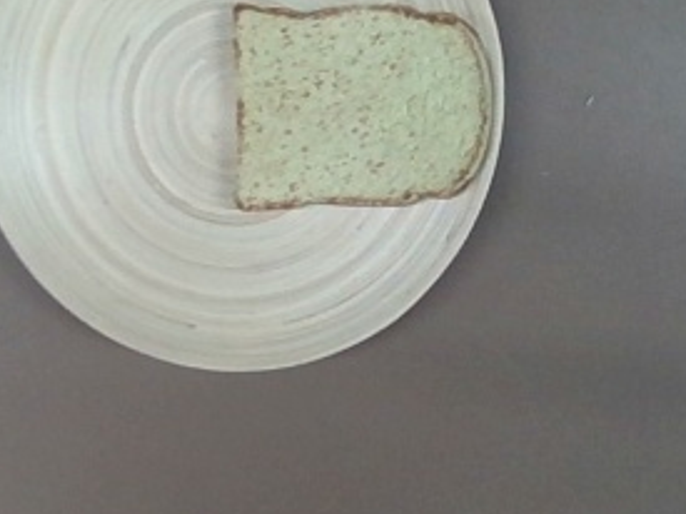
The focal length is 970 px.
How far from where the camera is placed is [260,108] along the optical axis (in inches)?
21.89

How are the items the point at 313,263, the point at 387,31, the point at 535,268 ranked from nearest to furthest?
1. the point at 387,31
2. the point at 313,263
3. the point at 535,268

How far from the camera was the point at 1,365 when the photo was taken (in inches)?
23.80

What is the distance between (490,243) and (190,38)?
0.730 feet

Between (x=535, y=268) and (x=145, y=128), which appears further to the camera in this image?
(x=535, y=268)

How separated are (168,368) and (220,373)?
0.111ft

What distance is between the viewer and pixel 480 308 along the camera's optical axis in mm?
625

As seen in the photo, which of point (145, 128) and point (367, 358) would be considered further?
point (367, 358)

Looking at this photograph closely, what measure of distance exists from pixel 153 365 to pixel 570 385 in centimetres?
27.1

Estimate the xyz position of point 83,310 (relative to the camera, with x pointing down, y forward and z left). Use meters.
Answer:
(0.032, 0.562, 0.154)

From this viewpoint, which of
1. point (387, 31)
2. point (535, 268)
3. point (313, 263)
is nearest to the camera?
point (387, 31)

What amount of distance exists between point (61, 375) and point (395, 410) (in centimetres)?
21.8

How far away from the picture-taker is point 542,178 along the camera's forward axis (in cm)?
61.4

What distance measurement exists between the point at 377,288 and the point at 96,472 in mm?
225

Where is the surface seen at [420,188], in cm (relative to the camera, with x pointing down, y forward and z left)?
(-3.8, 55.9, -4.3)

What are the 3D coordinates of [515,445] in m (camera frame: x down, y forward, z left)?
(0.125, 0.642, -0.113)

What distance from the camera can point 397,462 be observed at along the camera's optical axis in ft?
2.094

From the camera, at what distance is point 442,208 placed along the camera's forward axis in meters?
0.569

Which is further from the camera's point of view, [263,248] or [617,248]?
[617,248]

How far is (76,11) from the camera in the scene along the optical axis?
0.546 m

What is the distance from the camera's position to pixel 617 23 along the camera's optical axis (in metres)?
0.600

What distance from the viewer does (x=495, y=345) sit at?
630 millimetres

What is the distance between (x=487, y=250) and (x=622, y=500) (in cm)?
19.6
